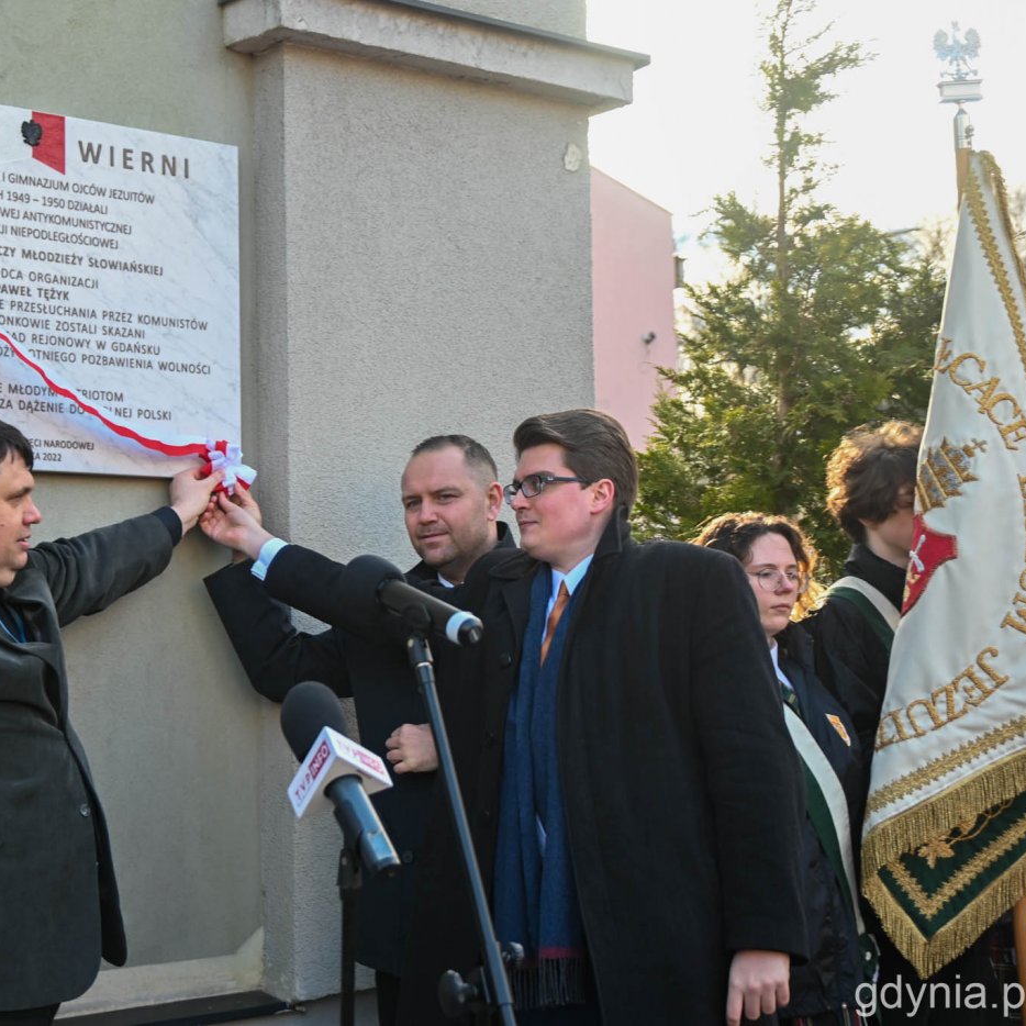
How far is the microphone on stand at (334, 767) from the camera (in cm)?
255.3
